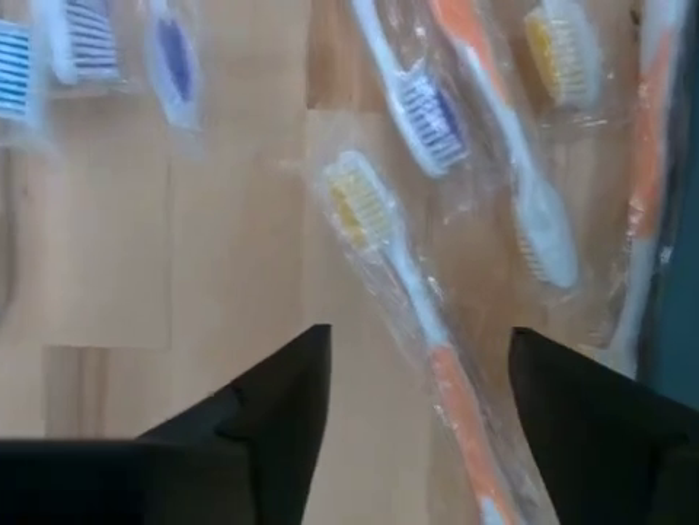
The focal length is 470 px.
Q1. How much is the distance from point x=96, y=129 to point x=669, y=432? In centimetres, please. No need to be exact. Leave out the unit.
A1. 17

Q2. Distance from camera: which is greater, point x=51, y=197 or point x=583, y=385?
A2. point x=51, y=197

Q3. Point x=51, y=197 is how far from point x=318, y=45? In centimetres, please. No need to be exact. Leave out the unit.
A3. 10

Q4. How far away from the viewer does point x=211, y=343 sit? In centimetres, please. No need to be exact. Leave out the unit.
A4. 16

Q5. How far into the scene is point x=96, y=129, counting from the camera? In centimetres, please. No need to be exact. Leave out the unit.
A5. 15

